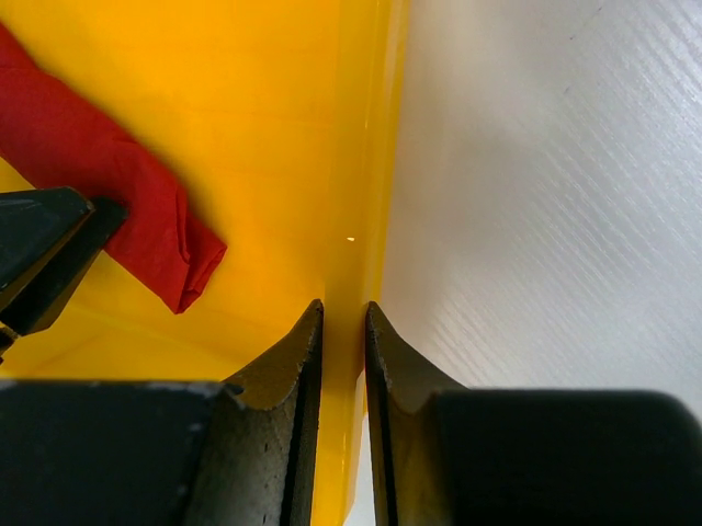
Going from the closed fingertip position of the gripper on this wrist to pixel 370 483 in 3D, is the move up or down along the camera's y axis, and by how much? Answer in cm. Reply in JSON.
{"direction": "down", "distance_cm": 10.0}

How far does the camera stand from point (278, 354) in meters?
0.099

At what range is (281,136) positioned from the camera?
0.184 m

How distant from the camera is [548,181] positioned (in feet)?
0.489

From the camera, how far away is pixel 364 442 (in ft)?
0.716

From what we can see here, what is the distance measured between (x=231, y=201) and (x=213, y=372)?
0.095 metres

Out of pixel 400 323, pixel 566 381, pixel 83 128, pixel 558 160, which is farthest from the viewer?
pixel 83 128

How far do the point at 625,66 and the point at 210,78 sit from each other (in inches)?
6.30

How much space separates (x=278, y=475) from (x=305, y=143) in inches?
5.67

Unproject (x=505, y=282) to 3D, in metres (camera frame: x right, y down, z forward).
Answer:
(0.059, 0.008, 0.166)

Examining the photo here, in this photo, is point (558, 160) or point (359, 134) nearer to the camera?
point (359, 134)

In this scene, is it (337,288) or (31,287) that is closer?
(337,288)

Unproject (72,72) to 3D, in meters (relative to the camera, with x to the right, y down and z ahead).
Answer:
(-0.146, -0.099, 0.222)

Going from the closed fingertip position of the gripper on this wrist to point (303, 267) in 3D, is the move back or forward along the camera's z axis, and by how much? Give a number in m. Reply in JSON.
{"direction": "forward", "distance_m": 0.049}

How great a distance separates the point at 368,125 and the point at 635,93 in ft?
0.284

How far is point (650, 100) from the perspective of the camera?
131 mm

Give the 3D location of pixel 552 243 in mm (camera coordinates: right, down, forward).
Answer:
(72, -7, 155)

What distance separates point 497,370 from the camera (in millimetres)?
178

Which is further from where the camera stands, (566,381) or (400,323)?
(400,323)

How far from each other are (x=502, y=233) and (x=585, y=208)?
0.094 ft

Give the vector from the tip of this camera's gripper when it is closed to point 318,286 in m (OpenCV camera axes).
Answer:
(-0.013, -0.007, 0.048)

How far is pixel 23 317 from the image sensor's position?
0.204 meters

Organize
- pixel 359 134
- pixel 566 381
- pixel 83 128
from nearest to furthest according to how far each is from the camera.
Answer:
pixel 359 134 → pixel 566 381 → pixel 83 128

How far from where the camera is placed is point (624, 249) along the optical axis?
145 mm

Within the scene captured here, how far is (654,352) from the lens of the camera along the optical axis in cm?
15.1

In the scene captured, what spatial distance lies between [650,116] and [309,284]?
0.468 ft

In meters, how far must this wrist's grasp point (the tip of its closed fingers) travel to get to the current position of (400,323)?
0.049
